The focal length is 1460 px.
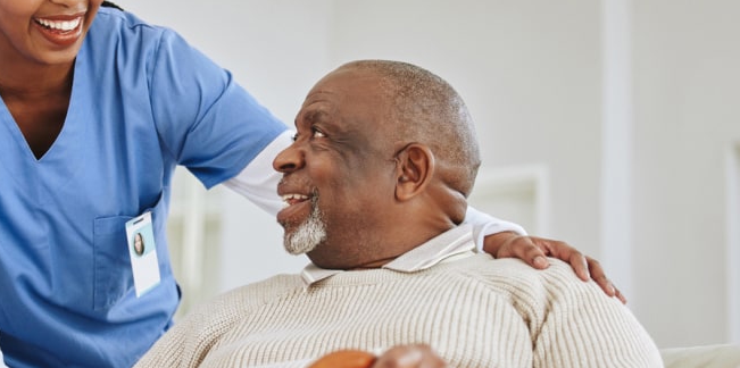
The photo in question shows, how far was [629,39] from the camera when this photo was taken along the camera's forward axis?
554 centimetres

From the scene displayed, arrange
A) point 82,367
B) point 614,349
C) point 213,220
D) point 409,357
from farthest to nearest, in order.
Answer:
point 213,220 → point 82,367 → point 614,349 → point 409,357

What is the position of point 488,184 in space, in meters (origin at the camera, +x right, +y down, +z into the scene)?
(0.44, 0.00, 5.57)

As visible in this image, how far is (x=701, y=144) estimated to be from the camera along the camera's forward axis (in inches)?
210

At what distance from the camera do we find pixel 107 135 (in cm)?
191

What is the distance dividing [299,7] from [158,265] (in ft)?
12.6

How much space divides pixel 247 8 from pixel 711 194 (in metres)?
1.81

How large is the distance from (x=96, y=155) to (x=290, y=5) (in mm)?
3849

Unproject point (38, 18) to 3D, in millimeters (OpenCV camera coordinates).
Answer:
(-396, -198, 1726)

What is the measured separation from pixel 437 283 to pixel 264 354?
0.64 ft

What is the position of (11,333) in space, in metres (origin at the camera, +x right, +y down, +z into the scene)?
(-0.47, 0.20, 1.89)

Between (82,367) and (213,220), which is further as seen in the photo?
(213,220)

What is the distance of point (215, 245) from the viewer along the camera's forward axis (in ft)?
16.4

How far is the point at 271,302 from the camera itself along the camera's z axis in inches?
64.5

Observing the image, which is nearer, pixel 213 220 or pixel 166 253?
pixel 166 253

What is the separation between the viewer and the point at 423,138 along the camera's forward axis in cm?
168

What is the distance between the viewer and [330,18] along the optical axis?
5969 millimetres

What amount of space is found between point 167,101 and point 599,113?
355 centimetres

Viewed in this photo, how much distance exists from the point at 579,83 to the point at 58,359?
12.2 ft

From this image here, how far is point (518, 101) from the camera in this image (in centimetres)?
551

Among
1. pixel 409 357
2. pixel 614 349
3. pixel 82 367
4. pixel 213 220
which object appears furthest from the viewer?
pixel 213 220

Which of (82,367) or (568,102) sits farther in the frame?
(568,102)

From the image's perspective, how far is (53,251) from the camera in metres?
1.90
